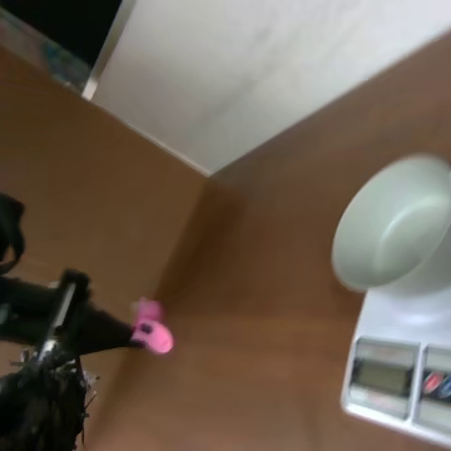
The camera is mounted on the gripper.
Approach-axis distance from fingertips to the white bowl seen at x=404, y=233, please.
Estimated 26.0 centimeters.

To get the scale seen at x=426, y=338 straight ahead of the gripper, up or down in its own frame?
In the gripper frame, pointing straight at the scale seen at x=426, y=338 requires the gripper to move down.

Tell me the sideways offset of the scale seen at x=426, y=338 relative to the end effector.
Best guess: 10.9 centimeters right.

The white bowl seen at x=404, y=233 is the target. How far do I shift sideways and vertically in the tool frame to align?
The gripper should go 10.6 centimeters right and 8.8 centimeters down.

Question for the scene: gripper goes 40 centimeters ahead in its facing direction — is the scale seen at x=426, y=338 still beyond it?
No.

